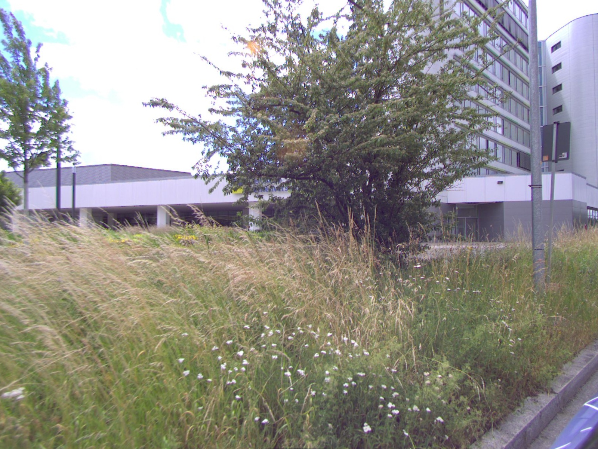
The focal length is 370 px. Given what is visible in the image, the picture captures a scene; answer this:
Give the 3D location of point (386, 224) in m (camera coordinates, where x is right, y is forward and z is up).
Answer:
(1.90, 8.04, 0.00)

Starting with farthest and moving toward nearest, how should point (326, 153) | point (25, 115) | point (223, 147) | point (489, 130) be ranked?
1. point (489, 130)
2. point (25, 115)
3. point (223, 147)
4. point (326, 153)

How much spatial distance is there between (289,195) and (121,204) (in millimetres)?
31989

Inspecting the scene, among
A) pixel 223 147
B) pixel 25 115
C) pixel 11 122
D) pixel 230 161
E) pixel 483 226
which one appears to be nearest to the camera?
pixel 223 147

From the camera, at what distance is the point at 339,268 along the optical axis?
17.7 ft

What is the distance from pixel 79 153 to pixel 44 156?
1061 millimetres

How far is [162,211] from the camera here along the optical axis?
35660mm

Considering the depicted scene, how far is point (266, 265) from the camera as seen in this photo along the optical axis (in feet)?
14.7

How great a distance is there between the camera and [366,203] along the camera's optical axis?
7.38m

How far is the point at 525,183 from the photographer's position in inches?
1292

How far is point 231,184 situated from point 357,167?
294 centimetres

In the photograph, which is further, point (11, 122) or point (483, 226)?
point (483, 226)

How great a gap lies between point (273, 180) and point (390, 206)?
268 centimetres

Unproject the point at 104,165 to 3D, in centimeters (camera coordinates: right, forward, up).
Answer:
(-2533, 4819, 736)

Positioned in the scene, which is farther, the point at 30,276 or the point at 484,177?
the point at 484,177

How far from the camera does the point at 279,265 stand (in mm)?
5083

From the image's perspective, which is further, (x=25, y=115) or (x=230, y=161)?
(x=25, y=115)

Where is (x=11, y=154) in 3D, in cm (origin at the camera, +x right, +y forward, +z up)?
(-768, 988, 179)

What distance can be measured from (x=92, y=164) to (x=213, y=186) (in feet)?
156

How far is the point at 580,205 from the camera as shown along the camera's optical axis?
32550 mm

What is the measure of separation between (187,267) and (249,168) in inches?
149

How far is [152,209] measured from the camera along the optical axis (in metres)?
42.8

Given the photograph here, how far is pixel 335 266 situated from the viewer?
4956mm
